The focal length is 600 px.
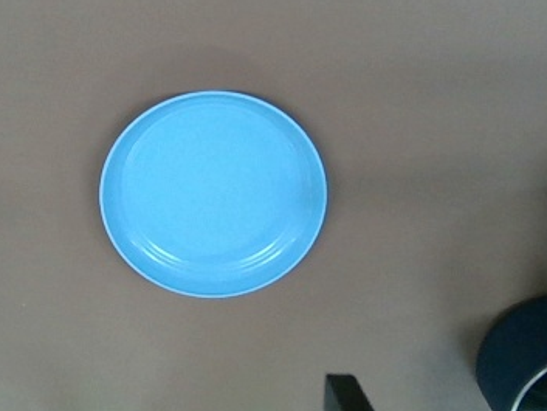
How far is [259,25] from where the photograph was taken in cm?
48.6

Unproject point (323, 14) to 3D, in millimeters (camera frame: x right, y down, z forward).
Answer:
(39, -155, 488)

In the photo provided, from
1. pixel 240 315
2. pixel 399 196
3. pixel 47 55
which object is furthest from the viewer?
pixel 240 315

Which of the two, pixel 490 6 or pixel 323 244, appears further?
pixel 323 244

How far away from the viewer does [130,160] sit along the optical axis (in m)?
0.513

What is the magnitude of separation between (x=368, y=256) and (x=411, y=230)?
0.047 metres

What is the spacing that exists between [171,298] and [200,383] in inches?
4.23

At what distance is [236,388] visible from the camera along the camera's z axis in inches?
25.09

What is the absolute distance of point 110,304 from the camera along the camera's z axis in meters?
0.581

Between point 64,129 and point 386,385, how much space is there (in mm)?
418

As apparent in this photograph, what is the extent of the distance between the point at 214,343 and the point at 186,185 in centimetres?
17.7

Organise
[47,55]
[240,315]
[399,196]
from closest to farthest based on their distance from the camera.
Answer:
1. [47,55]
2. [399,196]
3. [240,315]

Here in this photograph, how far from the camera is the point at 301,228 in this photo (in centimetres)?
55.3

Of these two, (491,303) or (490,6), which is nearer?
(490,6)

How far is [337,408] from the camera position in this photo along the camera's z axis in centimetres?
13.8

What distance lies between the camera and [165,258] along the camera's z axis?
0.554 metres

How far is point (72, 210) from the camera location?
0.536 metres

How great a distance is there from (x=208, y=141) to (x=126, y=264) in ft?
0.484

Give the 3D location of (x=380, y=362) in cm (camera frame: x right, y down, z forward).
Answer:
(10.6, 15.9, 64.0)

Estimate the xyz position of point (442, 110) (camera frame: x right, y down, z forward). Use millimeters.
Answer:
(143, -82, 534)

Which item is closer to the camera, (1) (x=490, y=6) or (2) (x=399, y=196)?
(1) (x=490, y=6)

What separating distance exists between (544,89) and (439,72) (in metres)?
0.092

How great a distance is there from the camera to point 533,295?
2.043 ft
